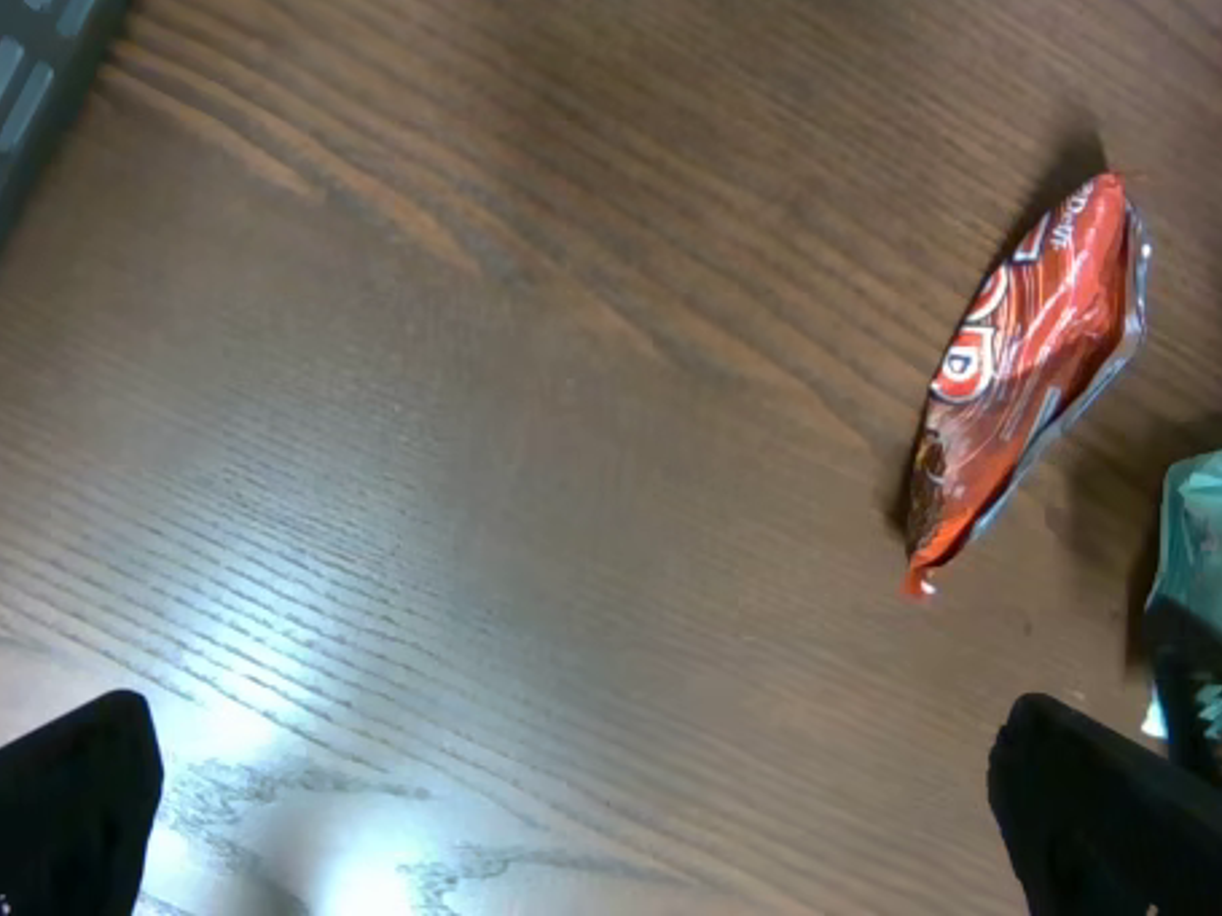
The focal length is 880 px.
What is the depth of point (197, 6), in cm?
29.2
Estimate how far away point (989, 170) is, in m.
0.33
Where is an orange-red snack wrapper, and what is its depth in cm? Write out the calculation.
Position in the image: (1054, 326)
Opposite edges: (955, 336), (1064, 427)
Apparent size = √((1064 - 955)² + (427 - 336)²) = 142 px
Real size ≈ 5.1 cm
Distance = focal length × real size / apparent size = 880 × 5.1 / 142 = 31.6 cm
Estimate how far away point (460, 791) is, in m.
0.33
